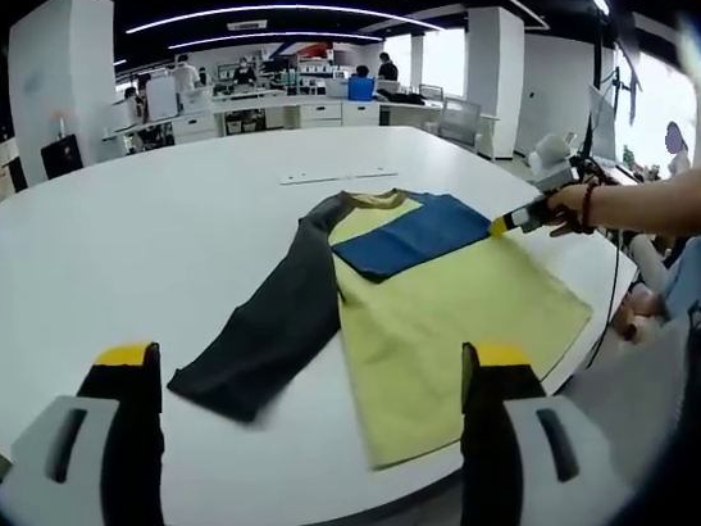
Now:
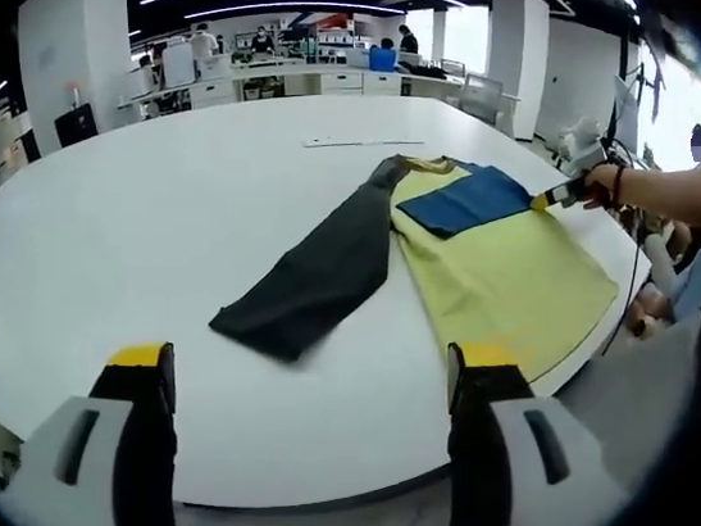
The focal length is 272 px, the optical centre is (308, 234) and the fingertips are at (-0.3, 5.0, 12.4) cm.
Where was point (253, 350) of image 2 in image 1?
[212, 411]
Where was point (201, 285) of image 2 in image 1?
[167, 330]
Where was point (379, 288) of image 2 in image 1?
[332, 337]
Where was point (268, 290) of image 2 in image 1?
[221, 349]
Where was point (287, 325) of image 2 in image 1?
[240, 386]
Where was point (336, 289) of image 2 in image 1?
[286, 342]
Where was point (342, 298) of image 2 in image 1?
[295, 351]
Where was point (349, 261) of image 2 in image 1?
[295, 312]
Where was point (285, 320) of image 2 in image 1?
[237, 380]
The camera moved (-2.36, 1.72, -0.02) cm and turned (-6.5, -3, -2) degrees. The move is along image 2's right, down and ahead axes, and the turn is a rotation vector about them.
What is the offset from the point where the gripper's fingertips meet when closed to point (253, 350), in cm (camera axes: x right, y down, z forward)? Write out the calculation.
Match in image 1: (212, 411)
Lens distortion: too large to triangulate
Depth by eye ≈ 21.6 cm
Right of the camera ≈ -4.7 cm
Down from the camera ≈ 10.0 cm
From the fingertips = (right, down, depth) - fingertips = (-4.7, 10.0, 21.6) - (-0.3, 5.0, 12.4) = (-4.4, 5.0, 9.2) cm
Between the fingers? no
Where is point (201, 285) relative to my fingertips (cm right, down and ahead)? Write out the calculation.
Match in image 1: (167, 330)
Lens distortion: too large to triangulate
Depth by eye ≈ 27.3 cm
Right of the camera ≈ -11.4 cm
Down from the camera ≈ 5.5 cm
From the fingertips = (right, down, depth) - fingertips = (-11.4, 5.5, 27.3) - (-0.3, 5.0, 12.4) = (-11.1, 0.5, 14.9) cm
Between the fingers? no
